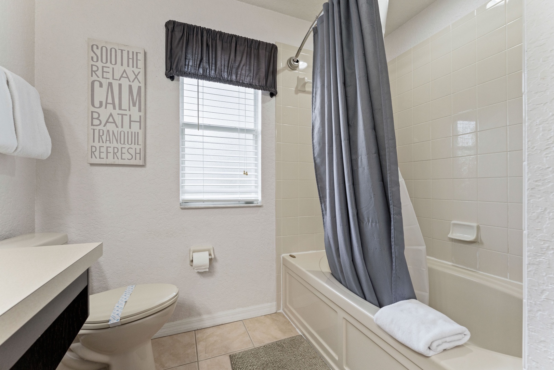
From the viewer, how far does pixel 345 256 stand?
4.41 feet

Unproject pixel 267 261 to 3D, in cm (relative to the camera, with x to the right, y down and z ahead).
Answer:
(-7, 63, 198)

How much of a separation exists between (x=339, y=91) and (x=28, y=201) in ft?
6.06

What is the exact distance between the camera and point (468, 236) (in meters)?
1.57

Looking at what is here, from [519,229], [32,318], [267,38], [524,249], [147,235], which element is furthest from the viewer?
[267,38]

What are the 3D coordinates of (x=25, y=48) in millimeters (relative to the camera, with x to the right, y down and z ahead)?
(-1410, -763, 1352)

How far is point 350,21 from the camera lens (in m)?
1.34

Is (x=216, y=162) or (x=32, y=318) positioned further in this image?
(x=216, y=162)

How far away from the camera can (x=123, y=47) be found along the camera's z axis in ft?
5.24

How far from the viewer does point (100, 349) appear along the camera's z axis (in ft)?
3.68

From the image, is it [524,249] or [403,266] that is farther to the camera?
[403,266]

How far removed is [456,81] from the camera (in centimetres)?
166

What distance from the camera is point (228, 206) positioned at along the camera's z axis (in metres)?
1.86

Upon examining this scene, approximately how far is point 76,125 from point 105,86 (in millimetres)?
302

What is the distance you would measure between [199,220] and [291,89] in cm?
130

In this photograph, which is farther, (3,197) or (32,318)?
(3,197)

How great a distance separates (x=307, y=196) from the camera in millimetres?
2104

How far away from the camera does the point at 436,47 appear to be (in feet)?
5.94

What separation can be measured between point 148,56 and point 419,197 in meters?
2.29

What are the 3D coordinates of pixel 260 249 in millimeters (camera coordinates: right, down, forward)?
(-135, 520, 1953)

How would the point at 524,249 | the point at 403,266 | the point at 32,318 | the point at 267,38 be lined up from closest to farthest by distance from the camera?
the point at 32,318 < the point at 524,249 < the point at 403,266 < the point at 267,38

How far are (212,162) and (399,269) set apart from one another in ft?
4.62

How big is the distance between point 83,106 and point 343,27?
1.64 m
